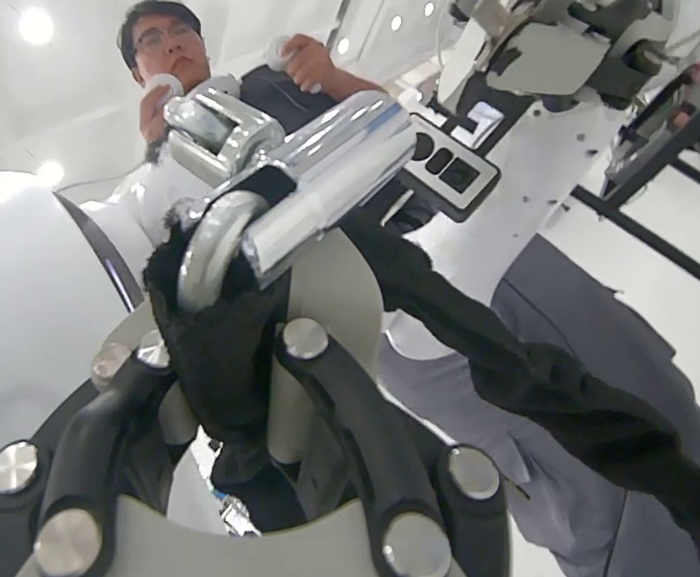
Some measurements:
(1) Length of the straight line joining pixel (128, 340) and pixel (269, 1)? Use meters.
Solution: approx. 4.741 meters
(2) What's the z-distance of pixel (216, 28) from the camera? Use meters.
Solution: approx. 3.742 meters
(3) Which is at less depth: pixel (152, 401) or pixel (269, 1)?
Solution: pixel (152, 401)
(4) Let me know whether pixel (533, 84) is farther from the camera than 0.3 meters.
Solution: no
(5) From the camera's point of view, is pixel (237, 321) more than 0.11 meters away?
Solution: no
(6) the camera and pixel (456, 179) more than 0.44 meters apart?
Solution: no
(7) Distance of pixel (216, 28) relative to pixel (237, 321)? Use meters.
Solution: approx. 4.503 meters
